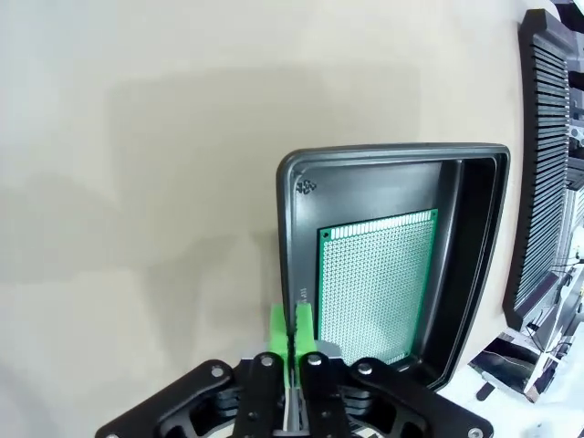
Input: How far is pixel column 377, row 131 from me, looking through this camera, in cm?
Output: approximately 23 centimeters
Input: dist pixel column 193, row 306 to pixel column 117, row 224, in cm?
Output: approximately 7 centimeters
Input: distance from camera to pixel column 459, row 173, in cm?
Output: approximately 17 centimeters
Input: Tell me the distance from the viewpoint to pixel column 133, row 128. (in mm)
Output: approximately 156 millimeters
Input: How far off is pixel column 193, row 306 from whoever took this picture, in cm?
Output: approximately 20 centimeters
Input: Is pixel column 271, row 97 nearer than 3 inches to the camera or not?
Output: no
